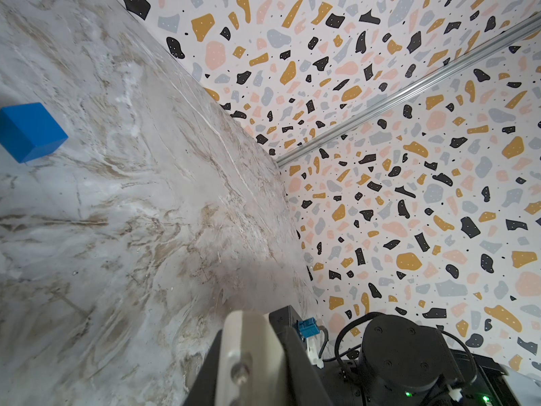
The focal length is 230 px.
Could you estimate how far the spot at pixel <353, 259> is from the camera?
About 80.4 centimeters

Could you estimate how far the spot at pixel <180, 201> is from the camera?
About 33.1 centimeters

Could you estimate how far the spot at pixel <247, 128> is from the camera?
About 77.2 centimeters

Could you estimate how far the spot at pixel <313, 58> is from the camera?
About 63.1 centimeters

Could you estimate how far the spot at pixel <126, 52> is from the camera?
About 34.4 centimeters

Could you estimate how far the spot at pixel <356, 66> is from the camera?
About 69.6 centimeters

